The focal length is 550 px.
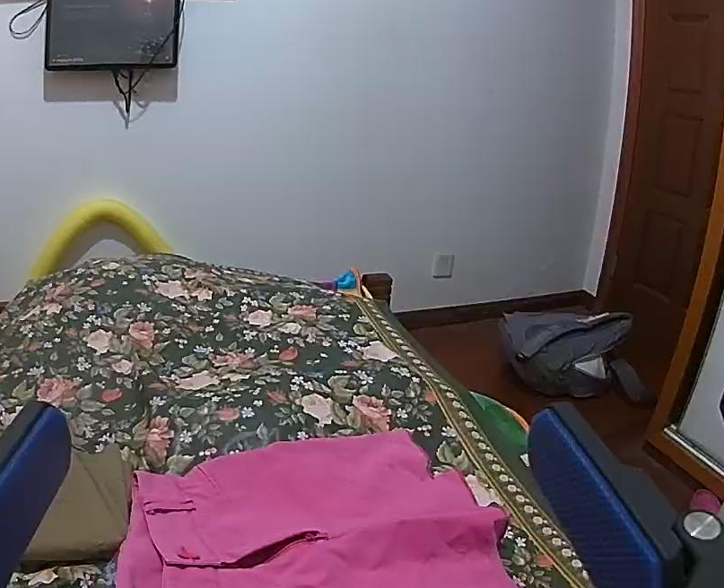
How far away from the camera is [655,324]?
7.044 ft

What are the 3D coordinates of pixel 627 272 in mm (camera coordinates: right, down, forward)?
(1203, -79, 2285)

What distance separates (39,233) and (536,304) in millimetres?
2072

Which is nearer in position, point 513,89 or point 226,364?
point 226,364

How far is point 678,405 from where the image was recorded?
1410 millimetres

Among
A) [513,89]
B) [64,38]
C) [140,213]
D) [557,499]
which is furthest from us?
[513,89]

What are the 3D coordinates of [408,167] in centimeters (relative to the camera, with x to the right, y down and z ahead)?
(17.3, -45.6, 195.7)

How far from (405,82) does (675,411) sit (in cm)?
139.8

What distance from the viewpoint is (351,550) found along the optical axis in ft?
1.353

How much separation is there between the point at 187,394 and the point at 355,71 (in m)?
1.409

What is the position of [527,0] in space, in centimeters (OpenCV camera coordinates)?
(68.7, -114.0, 189.6)

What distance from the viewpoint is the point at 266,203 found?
179.1 centimetres

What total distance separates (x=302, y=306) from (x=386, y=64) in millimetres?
1190

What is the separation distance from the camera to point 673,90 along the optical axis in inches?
75.59

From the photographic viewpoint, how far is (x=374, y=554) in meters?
0.416

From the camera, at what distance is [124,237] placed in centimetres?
161.3

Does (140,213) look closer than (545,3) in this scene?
Yes

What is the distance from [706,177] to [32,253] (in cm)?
246.1

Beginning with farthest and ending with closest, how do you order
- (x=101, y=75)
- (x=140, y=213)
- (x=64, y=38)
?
(x=140, y=213)
(x=101, y=75)
(x=64, y=38)

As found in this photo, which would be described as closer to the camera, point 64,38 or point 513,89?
point 64,38

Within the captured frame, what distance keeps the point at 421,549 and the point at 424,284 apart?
1.787 metres

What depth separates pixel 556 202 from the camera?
232.6 centimetres

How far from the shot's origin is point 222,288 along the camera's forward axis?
0.932 meters
